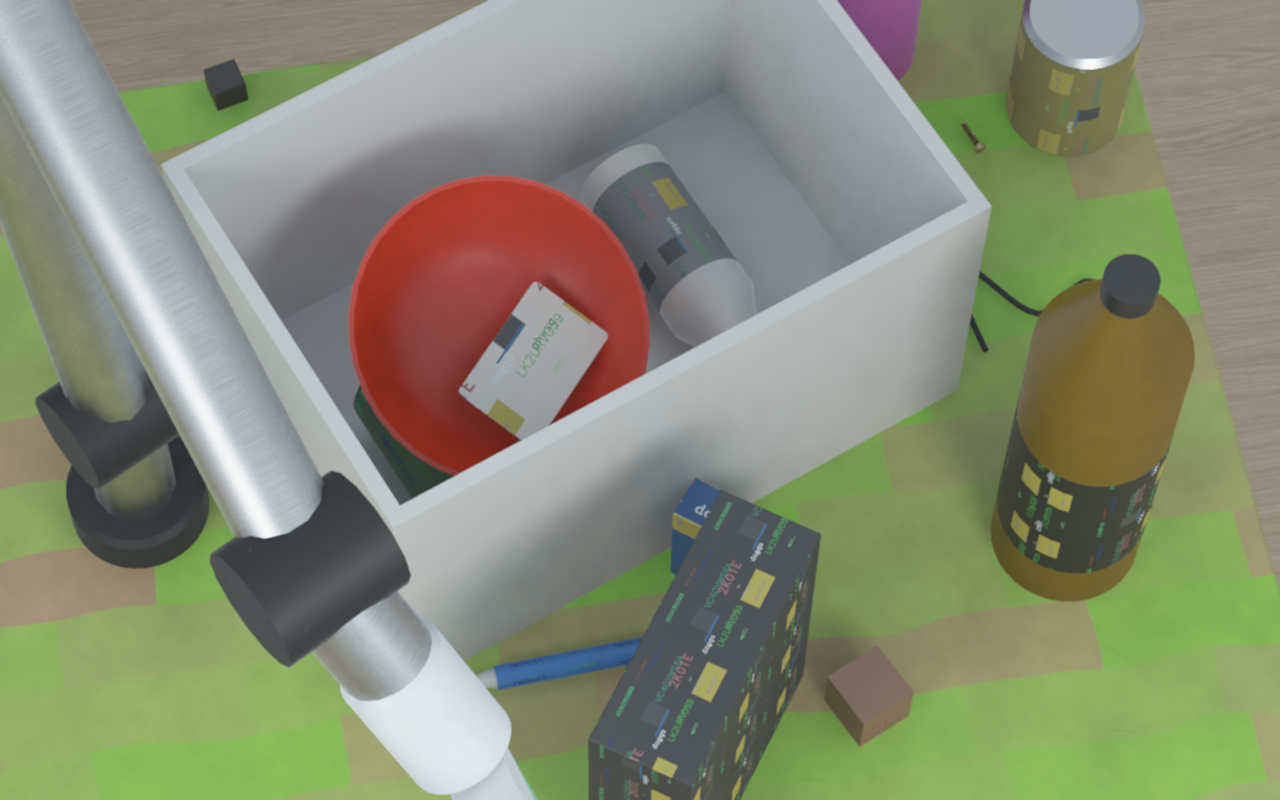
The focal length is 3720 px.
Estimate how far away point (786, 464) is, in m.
2.197
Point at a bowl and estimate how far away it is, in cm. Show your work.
Location: (466, 297)
Edge pixels: (358, 378), (617, 239)
Size in pixels = √((617 − 358)² + (378 − 239)²) = 294 px
Actual size ≈ 17.2 cm
Depth = focal length × actual size ÷ size in pixels = 3720 × 17.2 ÷ 294 = 217.6 cm
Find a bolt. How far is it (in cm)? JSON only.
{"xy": [973, 138], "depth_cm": 232.7}
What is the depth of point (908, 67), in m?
2.353
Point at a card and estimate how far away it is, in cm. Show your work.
Location: (533, 363)
Edge pixels: (495, 337), (571, 390)
Size in pixels = √((571 − 495)² + (390 − 337)²) = 93 px
Actual size ≈ 5.4 cm
Depth = focal length × actual size ÷ size in pixels = 3720 × 5.4 ÷ 93 = 216.0 cm
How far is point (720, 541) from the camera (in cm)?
198.8
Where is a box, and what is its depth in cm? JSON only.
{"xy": [711, 663], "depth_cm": 195.6}
